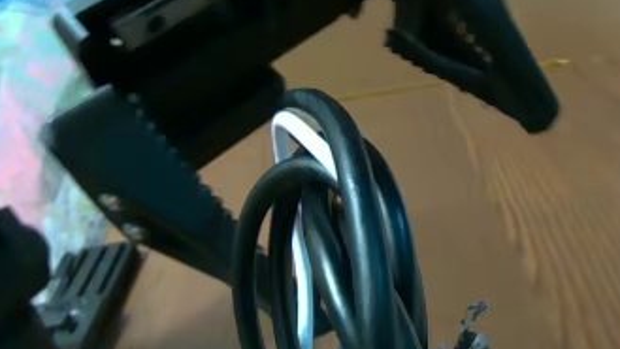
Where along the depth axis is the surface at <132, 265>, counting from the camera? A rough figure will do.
It's 67 centimetres away.
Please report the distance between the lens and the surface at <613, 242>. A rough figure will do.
Looks like 53 centimetres.
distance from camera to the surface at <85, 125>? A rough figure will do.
15 centimetres from the camera.
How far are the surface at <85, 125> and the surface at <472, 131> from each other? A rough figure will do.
~69 centimetres
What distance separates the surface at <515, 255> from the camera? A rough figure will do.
Looks like 55 centimetres.
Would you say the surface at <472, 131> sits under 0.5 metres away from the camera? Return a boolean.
False
